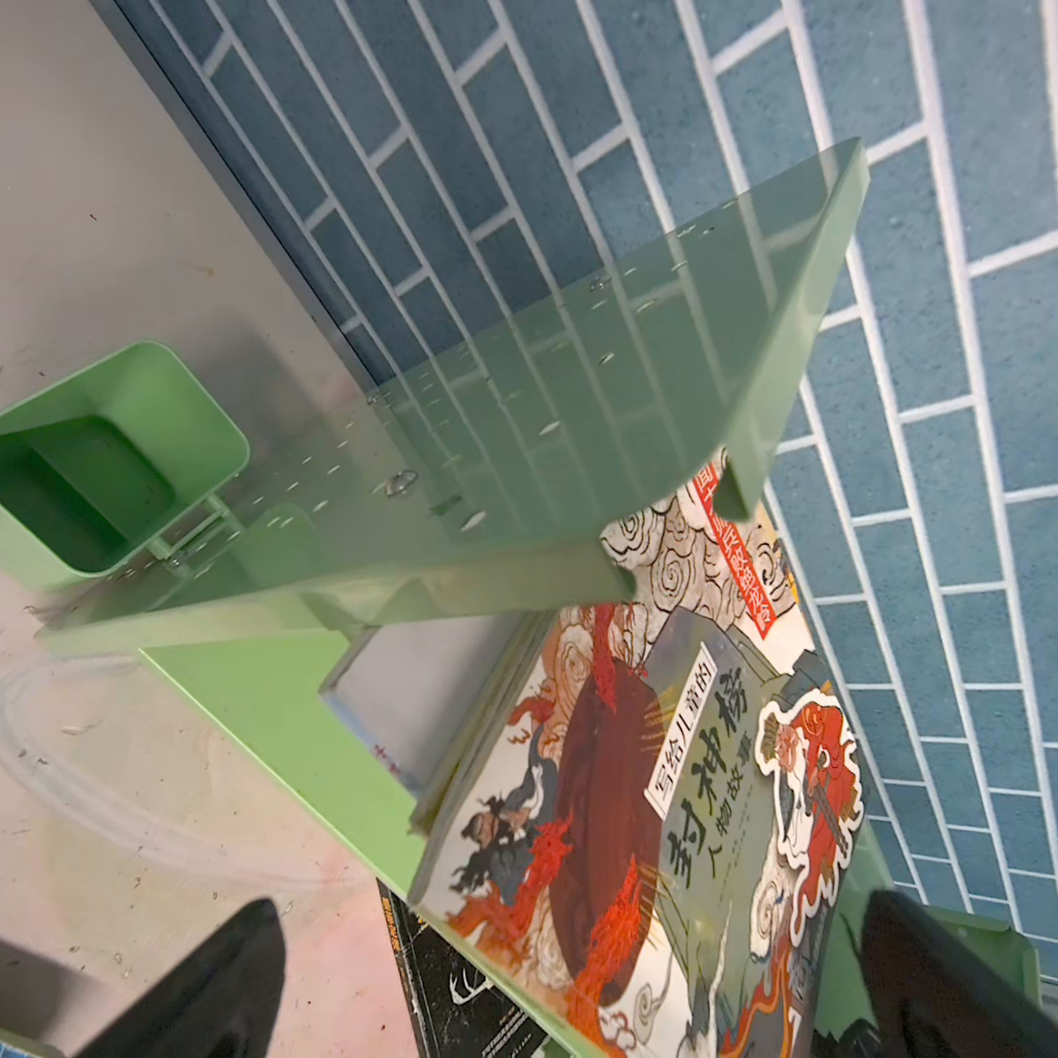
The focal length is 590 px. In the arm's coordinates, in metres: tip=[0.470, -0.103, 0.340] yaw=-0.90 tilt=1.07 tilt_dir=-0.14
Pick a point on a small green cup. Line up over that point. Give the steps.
Small green cup: pixel (96, 468)
Where the gripper would land: (435, 886)
Error right in the image ~ 0.007 m (measured parallel to the ground, though from here the point appears left of the landing spot)
Error up in the image ~ 0.142 m
Image right, in the arm's axes = (cos(yaw), sin(yaw)) = (cos(-0.90), sin(-0.90)) = (0.622, -0.783)
Image up, in the arm's axes = (-sin(yaw), cos(yaw)) = (0.783, 0.622)
Move = error right * image right + error up * image up = 0.007 * (0.622, -0.783) + 0.142 * (0.783, 0.622) = (0.116, 0.083) m
Goal = tip + move = (0.470, -0.103) + (0.116, 0.083) = (0.586, -0.020) m
Length of the move = sqrt(0.116**2 + 0.083**2) = 0.143 m
Lined up already (within 0.02 m)? 0.143 >= 0.02, so no
